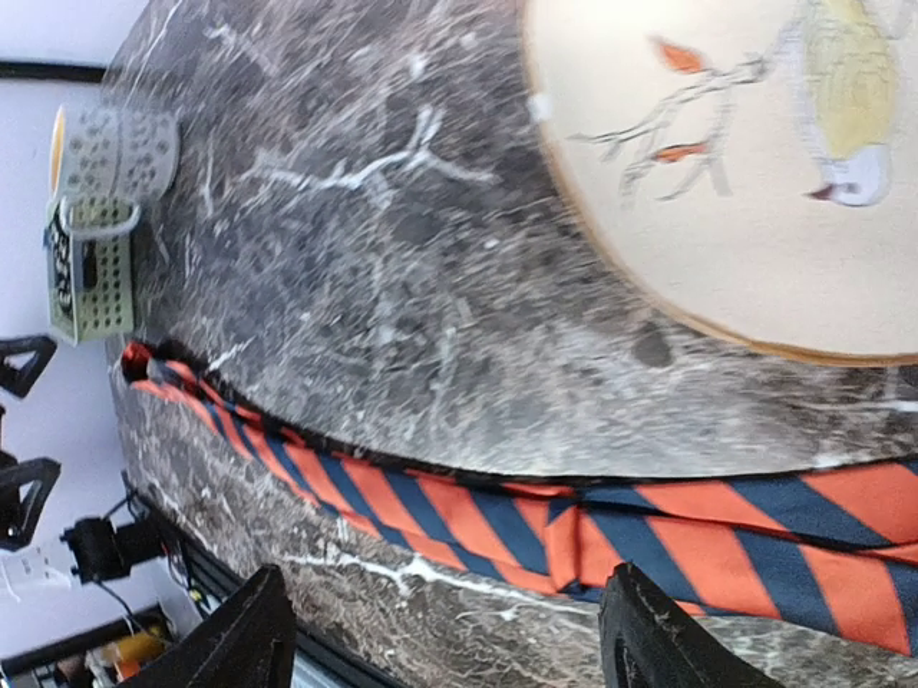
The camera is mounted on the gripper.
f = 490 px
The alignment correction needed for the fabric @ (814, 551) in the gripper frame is 12.5 cm right and 3.0 cm down.
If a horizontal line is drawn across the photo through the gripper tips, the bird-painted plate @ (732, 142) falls above it.
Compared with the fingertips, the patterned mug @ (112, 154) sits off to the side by 29.4 cm left.
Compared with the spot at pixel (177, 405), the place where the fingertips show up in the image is lower.
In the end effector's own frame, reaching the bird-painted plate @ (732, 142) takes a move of 9.0 cm right, 9.0 cm up and 8.1 cm forward.
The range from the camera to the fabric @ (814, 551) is 12.5 cm.
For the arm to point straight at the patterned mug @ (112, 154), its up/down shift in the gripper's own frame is 9.2 cm up.
